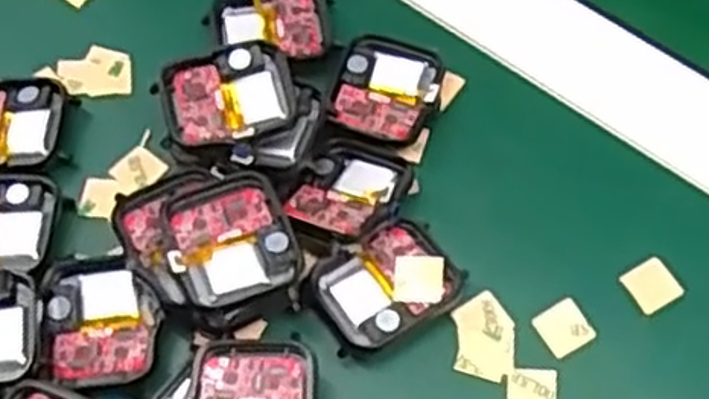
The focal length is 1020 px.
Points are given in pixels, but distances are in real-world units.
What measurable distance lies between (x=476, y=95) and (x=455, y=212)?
49 mm

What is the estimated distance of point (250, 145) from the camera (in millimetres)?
340

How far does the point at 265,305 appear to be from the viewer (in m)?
0.330

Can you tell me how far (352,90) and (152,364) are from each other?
0.387 ft

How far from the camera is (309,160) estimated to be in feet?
1.133

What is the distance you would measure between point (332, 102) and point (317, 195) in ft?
0.120

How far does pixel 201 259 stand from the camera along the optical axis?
317mm

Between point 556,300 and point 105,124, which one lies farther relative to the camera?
point 105,124

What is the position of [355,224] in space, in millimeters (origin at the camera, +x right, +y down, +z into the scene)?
(0, 8, 330)

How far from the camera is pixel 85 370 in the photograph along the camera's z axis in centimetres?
32.3

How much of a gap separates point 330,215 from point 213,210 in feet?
0.123

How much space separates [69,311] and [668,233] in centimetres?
19.9

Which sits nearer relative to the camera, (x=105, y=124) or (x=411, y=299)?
(x=411, y=299)

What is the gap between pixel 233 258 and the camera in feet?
1.045

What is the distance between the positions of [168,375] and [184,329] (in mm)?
15

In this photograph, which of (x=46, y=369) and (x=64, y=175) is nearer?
(x=46, y=369)

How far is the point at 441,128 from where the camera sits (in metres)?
0.365

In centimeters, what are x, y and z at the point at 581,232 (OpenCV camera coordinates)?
(7.7, 1.1, 34.4)

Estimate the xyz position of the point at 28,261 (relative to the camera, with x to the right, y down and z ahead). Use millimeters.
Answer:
(-105, 20, 338)

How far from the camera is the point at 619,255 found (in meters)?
0.339

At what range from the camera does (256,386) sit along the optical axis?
0.306 m
